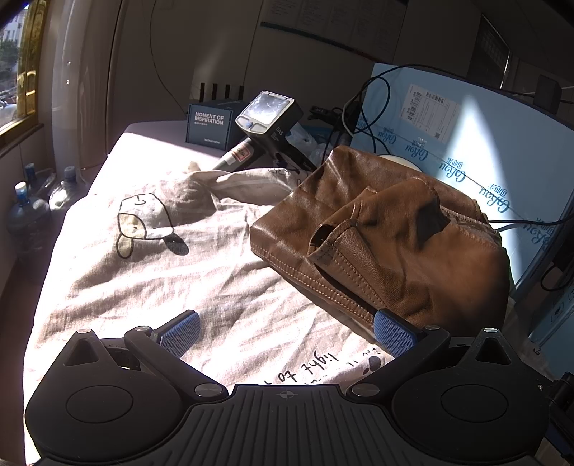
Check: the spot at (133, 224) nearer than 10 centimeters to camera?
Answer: No
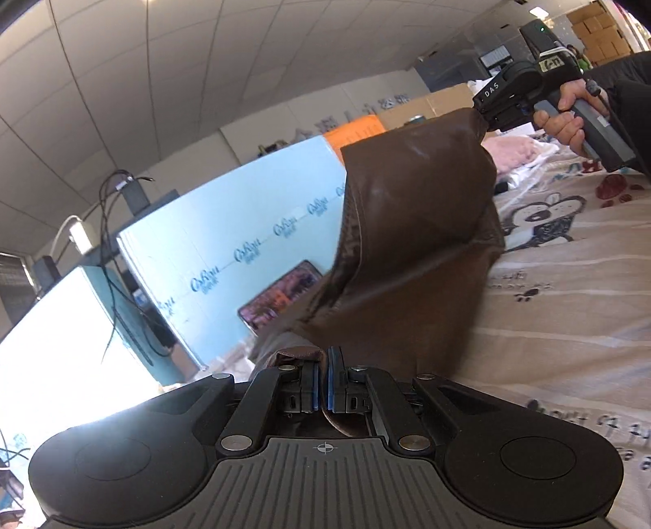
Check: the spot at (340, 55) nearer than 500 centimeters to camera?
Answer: Yes
